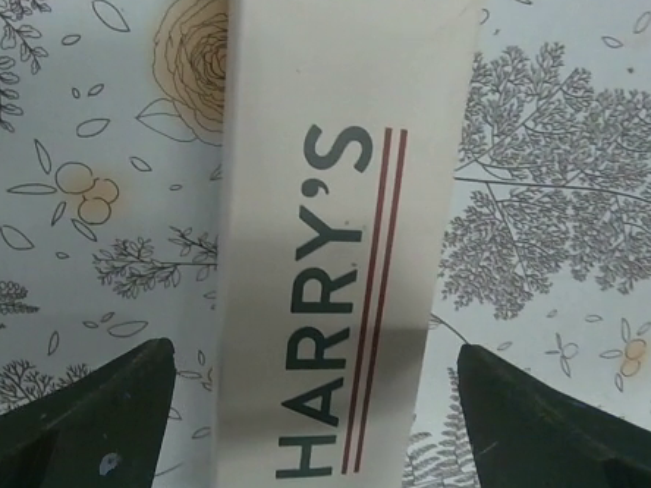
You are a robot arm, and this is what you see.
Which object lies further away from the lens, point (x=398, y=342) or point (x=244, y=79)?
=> That's point (x=398, y=342).
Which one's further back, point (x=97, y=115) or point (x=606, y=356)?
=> point (x=606, y=356)
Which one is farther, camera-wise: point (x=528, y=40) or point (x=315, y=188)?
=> I think point (x=528, y=40).
